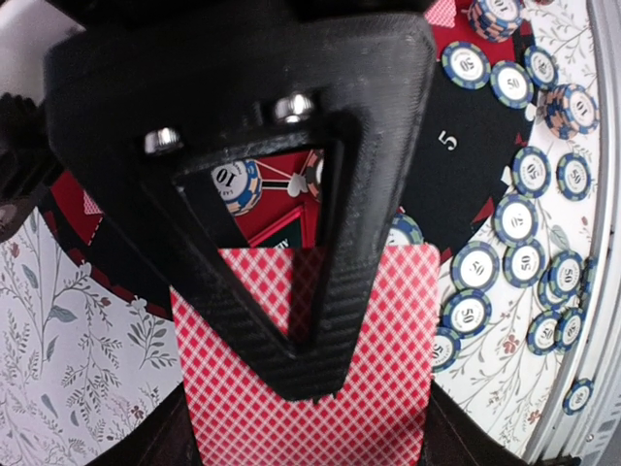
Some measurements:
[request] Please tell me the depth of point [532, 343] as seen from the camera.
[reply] 22 cm
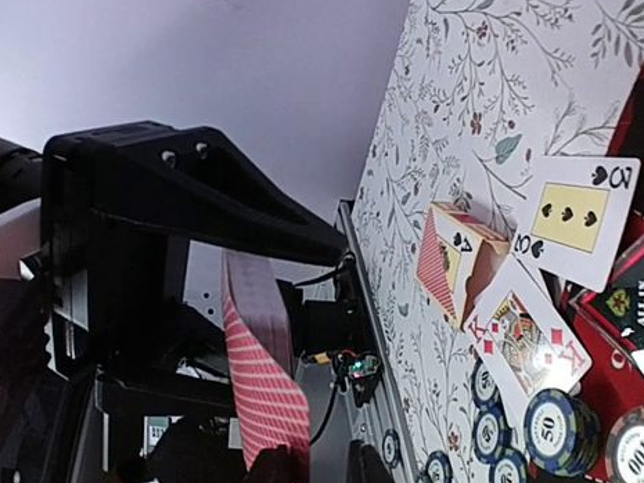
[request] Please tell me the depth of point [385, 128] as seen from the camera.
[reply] 55 cm
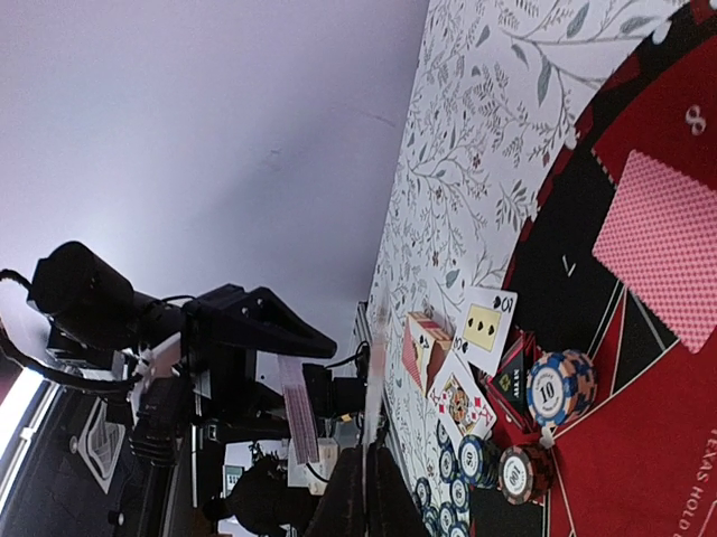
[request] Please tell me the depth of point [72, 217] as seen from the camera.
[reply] 61 cm
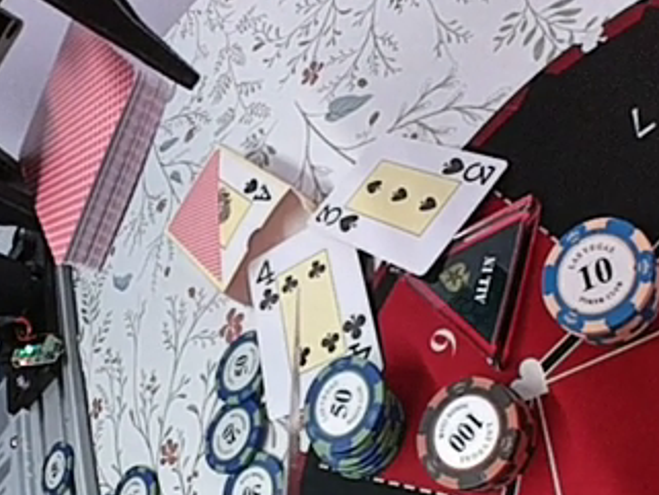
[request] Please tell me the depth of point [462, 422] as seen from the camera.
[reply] 23 cm
